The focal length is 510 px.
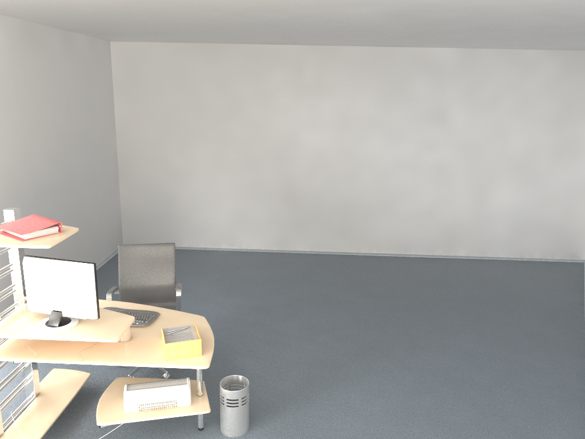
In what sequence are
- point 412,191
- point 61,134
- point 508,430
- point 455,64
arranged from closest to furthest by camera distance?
point 508,430 → point 61,134 → point 455,64 → point 412,191

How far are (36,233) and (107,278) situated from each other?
355cm

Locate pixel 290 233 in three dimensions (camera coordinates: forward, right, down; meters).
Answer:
(7.63, -0.03, 0.21)

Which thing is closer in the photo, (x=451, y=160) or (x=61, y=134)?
(x=61, y=134)

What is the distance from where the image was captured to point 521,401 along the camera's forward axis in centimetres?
408

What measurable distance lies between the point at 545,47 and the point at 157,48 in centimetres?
515

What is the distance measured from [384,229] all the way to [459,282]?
4.60ft

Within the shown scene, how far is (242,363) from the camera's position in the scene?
4.55m

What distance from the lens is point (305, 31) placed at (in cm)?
532

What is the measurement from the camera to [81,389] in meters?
4.11

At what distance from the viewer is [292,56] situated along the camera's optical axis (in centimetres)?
701

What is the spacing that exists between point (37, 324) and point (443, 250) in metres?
5.84

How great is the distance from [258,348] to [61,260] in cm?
219

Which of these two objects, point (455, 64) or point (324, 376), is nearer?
point (324, 376)

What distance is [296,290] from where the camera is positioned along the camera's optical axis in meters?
6.23

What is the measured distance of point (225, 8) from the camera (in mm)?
3933

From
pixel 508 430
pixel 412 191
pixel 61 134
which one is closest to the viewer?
pixel 508 430

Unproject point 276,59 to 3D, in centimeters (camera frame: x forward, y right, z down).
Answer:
(702, -23, -222)

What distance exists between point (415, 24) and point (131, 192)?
4.80 metres

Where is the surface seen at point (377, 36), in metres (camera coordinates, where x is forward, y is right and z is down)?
(5.65, 0.95, -2.04)

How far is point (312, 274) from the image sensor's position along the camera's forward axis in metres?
6.81

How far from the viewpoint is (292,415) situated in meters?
3.84
